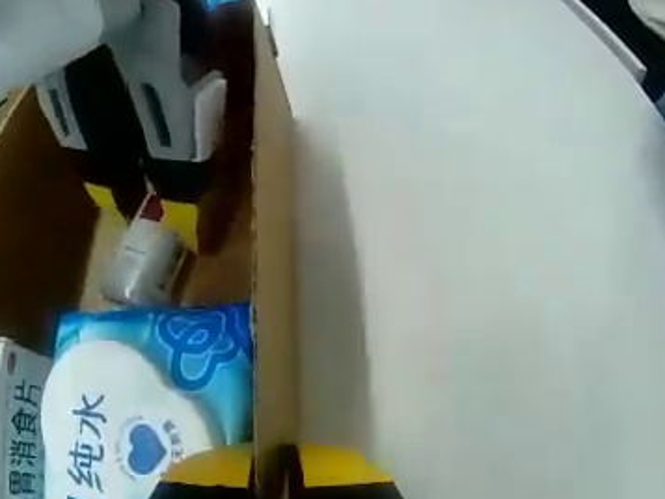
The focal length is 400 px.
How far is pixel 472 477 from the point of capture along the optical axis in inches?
5.44

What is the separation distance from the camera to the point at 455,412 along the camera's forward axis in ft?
0.501

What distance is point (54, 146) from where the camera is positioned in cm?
19.7

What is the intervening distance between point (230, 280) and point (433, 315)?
0.100 metres

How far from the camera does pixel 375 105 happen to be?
24.1 centimetres

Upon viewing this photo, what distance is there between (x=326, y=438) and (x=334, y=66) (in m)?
0.240

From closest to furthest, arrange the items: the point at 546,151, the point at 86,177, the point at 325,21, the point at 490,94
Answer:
1. the point at 86,177
2. the point at 546,151
3. the point at 490,94
4. the point at 325,21

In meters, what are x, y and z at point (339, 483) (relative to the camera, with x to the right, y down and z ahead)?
(0.003, 0.052, 0.078)

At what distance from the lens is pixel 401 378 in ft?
0.533

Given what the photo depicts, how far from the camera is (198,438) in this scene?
102 millimetres

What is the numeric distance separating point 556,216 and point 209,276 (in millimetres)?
187

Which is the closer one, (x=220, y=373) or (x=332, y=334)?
(x=220, y=373)

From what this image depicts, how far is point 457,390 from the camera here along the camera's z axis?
15.7 centimetres

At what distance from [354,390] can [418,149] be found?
0.136 metres

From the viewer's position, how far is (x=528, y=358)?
158 mm

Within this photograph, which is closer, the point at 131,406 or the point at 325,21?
the point at 131,406

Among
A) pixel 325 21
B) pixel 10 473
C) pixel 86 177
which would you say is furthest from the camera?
pixel 325 21

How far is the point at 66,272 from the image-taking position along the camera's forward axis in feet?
0.641

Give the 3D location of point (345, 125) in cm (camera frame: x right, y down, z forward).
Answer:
(1.0, -7.6, 23.5)

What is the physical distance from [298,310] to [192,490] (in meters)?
0.112

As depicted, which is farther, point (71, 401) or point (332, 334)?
point (332, 334)

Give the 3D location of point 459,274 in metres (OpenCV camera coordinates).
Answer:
(0.061, 0.011, 0.181)

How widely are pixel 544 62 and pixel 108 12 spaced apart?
29.2 cm
